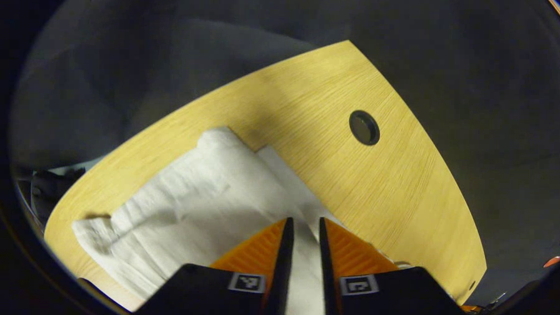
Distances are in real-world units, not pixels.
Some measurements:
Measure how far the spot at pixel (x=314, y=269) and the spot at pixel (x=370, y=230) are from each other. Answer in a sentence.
I get 4.8 in.

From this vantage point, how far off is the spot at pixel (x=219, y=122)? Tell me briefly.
Roughly 8.9 in from the viewpoint.

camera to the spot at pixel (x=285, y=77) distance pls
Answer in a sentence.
I'd estimate 10.8 in.

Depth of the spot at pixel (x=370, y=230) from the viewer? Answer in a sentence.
The spot at pixel (x=370, y=230) sits about 9.9 in away.

